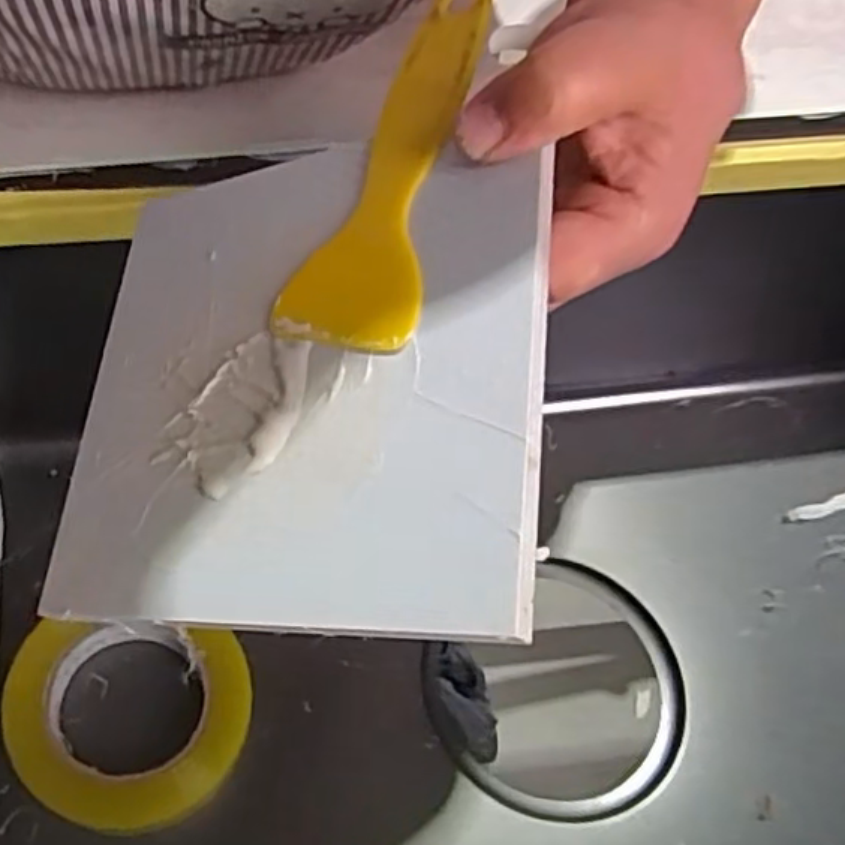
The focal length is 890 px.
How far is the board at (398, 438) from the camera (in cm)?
25.8
